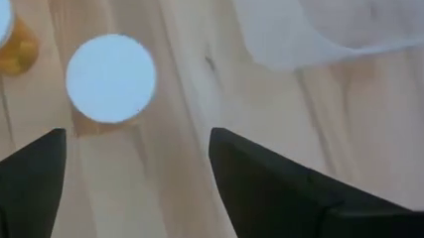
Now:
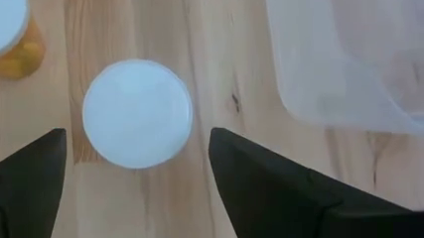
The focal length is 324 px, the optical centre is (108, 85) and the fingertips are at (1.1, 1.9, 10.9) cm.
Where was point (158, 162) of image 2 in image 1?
[136, 112]
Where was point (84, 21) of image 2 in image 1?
[68, 15]
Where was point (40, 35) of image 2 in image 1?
[31, 34]
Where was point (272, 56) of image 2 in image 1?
[236, 16]
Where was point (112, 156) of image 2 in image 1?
[95, 114]
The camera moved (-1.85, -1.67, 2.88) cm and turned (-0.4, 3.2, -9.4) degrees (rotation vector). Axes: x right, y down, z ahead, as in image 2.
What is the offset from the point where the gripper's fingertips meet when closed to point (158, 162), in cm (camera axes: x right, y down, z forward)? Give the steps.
Match in image 1: (136, 112)
Lens distortion: small
Corrected for the turn = (136, 112) rotated by (0.4, -3.2, 9.4) degrees = (113, 112)
Disparity in y = 112 - 162 = -50 px
Pixels from centre = 112 - 85 = 27 px
Depth = (focal length * move down - pixels from centre * move ahead) / disparity = (324 * (-1.67) - 27 * 2.88) / (-50) = (-541.08 - 77.76) / (-50) = -618.84 / (-50) = 12.4 cm
Right of the camera = (x - centre x) * depth / focal length = (158 - 108) * 12.4 / 324 = 1.9 cm
Down from the camera = (y - centre y) * depth / focal length = (162 - 85) * 12.4 / 324 = 2.9 cm
Offset = (right, down, depth) - fingertips = (1.9, 2.9, 12.4) - (1.1, 1.9, 10.9) = (0.8, 1.0, 1.5) cm
Between the fingers? maybe
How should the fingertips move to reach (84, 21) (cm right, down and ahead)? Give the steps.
Match in image 1: (68, 15)
Lens distortion: small
Corrected for the turn = (68, 15) rotated by (0.4, -3.2, 9.4) degrees = (62, 5)
Disparity in x = 62 - 84 = -22 px
Pixels from centre = 62 - 108 = -46 px
Depth = (focal length * move right - pixels from centre * move ahead) / disparity = (324 * (-1.85) - (-46) * 2.88) / (-22) = (-599.4 - (-132.48)) / (-22) = -466.92 / (-22) = 21.2 cm
Right of the camera = (x - centre x) * depth / focal length = (84 - 108) * 21.2 / 324 = -1.6 cm
Down from the camera = (y - centre y) * depth / focal length = (21 - 85) * 21.2 / 324 = -4.2 cm
Offset = (right, down, depth) - fingertips = (-1.6, -4.2, 21.2) - (1.1, 1.9, 10.9) = (-2.7, -6.1, 10.3) cm
Between the fingers? no
